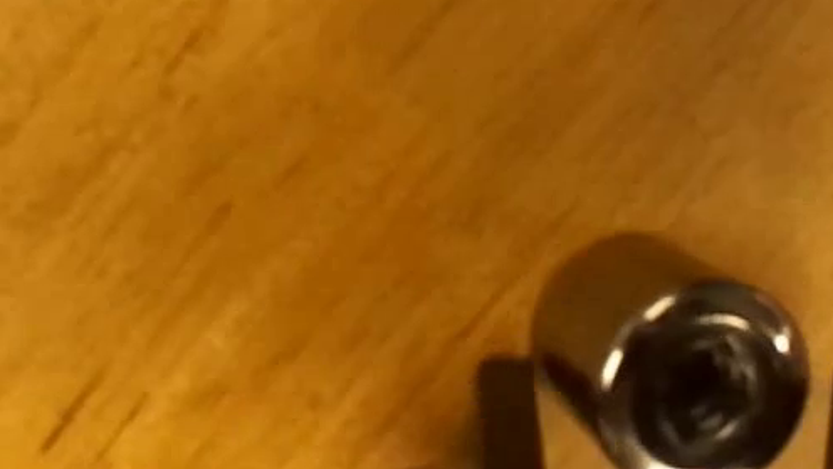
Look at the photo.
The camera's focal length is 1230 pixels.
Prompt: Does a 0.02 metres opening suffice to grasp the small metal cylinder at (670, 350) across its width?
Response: no

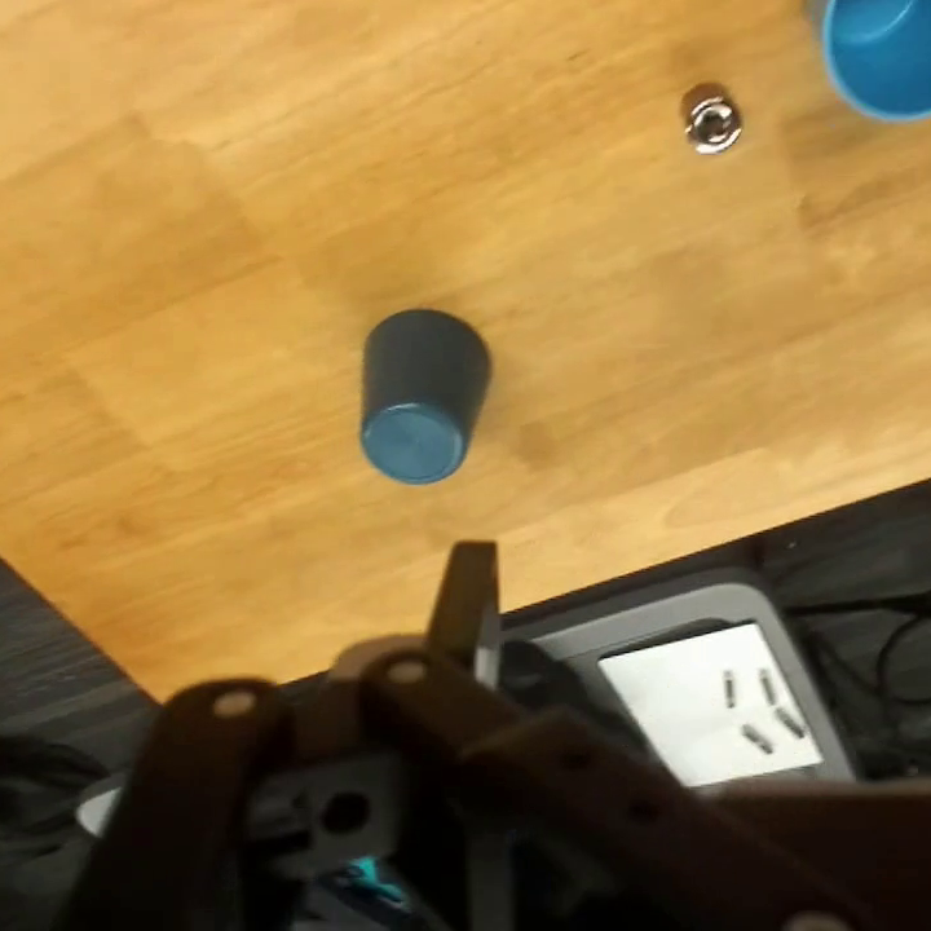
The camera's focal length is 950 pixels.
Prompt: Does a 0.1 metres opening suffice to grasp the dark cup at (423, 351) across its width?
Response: yes

